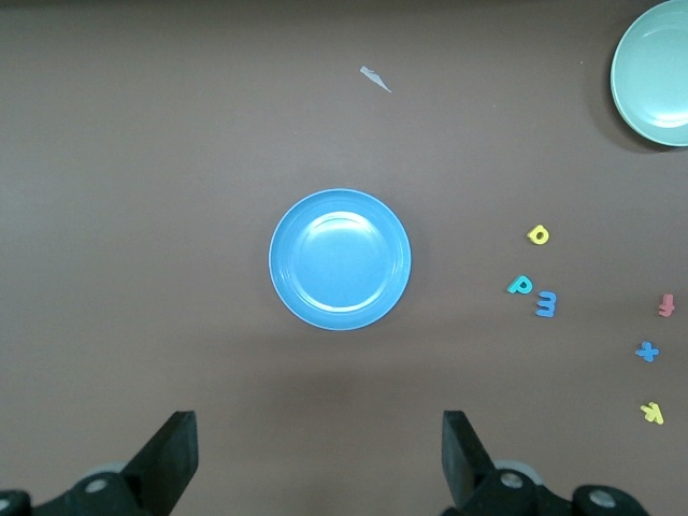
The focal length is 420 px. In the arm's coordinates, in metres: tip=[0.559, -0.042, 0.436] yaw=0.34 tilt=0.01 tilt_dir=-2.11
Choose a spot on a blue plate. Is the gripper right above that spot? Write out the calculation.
Blue plate: pixel (340, 249)
Spot straight below the gripper: (342, 277)
Gap right in the image ≈ -0.003 m
Gap up in the image ≈ 0.039 m
Image right, in the arm's axes = (cos(yaw), sin(yaw)) = (cos(0.34), sin(0.34)) = (0.943, 0.333)
Image up, in the arm's axes = (-sin(yaw), cos(yaw)) = (-0.333, 0.943)
Move = gap right · image right + gap up · image up = -0.003 · (0.943, 0.333) + 0.039 · (-0.333, 0.943) = (-0.016, 0.036) m
Target = tip + move = (0.559, -0.042) + (-0.016, 0.036) = (0.543, -0.006) m
Distance to move = √((-0.016)² + 0.036²) = 0.039 m
Lined up (within 0.02 m)? 0.039 ≥ 0.02, so no
